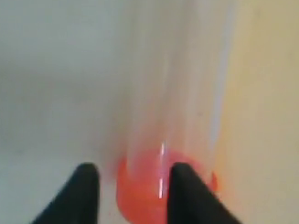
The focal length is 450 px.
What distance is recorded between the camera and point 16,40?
0.127 meters

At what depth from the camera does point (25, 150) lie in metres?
0.144

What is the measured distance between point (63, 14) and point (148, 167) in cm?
6.2

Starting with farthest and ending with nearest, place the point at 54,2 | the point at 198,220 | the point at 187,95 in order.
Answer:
the point at 187,95
the point at 54,2
the point at 198,220

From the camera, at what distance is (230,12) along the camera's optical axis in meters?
0.149

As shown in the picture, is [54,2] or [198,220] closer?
[198,220]

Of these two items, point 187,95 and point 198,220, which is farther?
point 187,95

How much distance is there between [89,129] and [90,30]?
35 millimetres

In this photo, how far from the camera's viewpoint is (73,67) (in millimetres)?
138

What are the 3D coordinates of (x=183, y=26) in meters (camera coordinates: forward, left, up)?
(0.147, -0.011, 0.028)

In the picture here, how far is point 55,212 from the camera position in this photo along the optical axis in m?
0.091

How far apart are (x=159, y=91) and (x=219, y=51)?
0.025 metres

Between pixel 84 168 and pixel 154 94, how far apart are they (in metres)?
0.050

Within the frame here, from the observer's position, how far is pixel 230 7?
0.148 m

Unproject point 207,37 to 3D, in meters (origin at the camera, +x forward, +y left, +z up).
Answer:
(0.151, -0.019, 0.025)

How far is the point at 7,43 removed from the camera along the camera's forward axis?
0.414ft

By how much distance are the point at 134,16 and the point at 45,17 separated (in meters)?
0.028

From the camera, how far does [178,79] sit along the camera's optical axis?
0.506 feet

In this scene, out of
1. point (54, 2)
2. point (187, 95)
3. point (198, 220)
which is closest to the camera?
point (198, 220)

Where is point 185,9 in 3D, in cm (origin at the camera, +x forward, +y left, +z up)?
(14.4, -1.2, 3.3)

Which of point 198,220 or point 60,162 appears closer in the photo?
point 198,220

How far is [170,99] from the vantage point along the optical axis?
0.513ft
